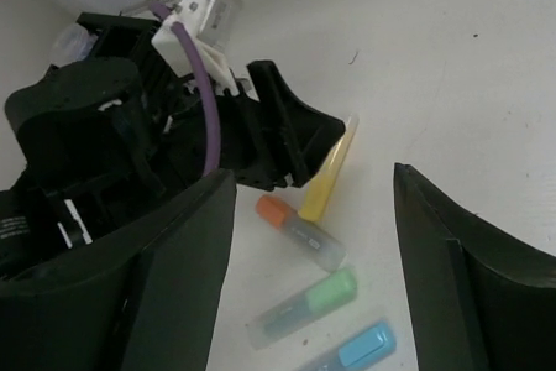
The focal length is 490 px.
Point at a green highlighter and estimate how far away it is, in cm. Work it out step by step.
Location: (332, 292)
Opposite edges: (295, 294), (310, 322)
Size in the image = √((310 − 295)² + (322 − 294)²) = 32 px
Actual size ≈ 2.9 cm
Depth = focal length × actual size / size in the image = 490 × 2.9 / 32 = 44.4 cm
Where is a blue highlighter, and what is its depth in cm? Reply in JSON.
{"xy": [373, 344], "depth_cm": 38.9}
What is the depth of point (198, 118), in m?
0.320
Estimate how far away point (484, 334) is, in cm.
6.2
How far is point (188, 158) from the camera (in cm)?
31.1
